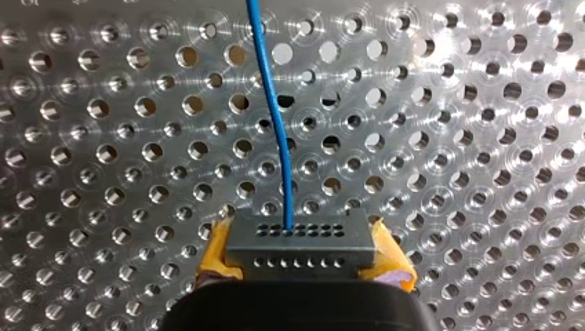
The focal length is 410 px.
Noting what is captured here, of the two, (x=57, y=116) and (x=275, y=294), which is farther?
(x=57, y=116)

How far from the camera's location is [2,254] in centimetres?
19.9

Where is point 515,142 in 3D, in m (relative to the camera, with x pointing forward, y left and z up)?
(0.192, -0.102, 0.016)

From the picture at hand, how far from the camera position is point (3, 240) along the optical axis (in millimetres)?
197

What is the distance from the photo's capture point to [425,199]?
199 mm

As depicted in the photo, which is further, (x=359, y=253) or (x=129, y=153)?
(x=129, y=153)

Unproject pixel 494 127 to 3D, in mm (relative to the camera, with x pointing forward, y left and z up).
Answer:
(189, -91, 22)

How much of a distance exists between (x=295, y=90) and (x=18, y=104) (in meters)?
0.118

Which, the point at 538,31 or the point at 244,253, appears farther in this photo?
the point at 538,31

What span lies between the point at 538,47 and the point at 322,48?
0.306ft

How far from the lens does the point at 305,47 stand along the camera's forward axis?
6.90 inches

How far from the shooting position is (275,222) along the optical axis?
0.125 metres

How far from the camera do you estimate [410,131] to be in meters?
0.188

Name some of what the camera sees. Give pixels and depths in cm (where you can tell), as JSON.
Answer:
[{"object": "perforated table", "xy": [483, 171], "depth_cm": 19.6}, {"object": "single blue cable", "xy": [276, 117]}]

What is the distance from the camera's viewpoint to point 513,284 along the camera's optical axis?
21.6 centimetres

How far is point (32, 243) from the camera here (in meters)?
0.198

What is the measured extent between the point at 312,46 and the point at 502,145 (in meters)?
0.099

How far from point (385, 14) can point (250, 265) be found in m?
0.119
